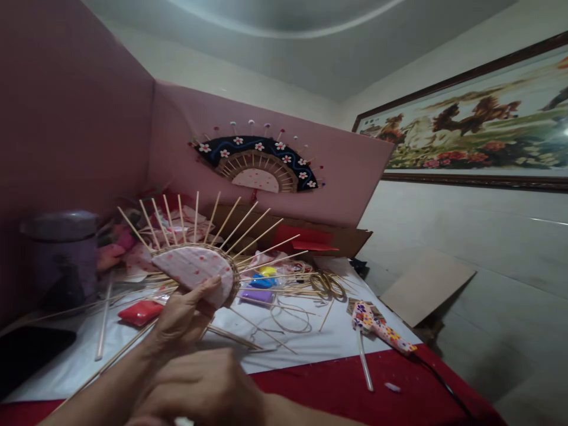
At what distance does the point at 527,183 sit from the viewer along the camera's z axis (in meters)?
1.033

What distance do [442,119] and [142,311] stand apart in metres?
2.092

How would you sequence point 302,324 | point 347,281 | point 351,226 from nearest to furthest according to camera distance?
point 302,324 < point 347,281 < point 351,226

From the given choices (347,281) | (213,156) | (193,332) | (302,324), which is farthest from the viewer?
(347,281)

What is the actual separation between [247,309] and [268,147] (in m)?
0.559

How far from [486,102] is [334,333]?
1.857 meters

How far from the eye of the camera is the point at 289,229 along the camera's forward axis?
66.2 cm

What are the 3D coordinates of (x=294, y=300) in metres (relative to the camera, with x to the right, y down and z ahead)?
(0.024, 0.279, 0.443)

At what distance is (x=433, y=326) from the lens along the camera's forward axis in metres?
1.206

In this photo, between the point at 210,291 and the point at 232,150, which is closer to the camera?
the point at 210,291

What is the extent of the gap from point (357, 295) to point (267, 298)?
0.885ft

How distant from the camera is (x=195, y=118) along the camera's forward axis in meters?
0.514

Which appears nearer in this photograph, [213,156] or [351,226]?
[213,156]

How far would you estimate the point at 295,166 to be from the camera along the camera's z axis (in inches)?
23.40

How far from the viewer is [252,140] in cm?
54.2

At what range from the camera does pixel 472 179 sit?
121.3cm

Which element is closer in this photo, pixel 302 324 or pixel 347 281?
pixel 302 324

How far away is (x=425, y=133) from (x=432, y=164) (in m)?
0.336

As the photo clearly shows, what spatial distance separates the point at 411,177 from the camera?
1.531 metres

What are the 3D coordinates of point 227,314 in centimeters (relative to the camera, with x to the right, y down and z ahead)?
(-11.2, 26.9, 36.2)

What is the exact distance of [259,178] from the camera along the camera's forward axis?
58.1 cm

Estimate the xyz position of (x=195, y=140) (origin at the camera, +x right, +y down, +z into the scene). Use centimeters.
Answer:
(-24.7, -27.2, 51.2)

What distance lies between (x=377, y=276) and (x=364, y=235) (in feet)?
3.923
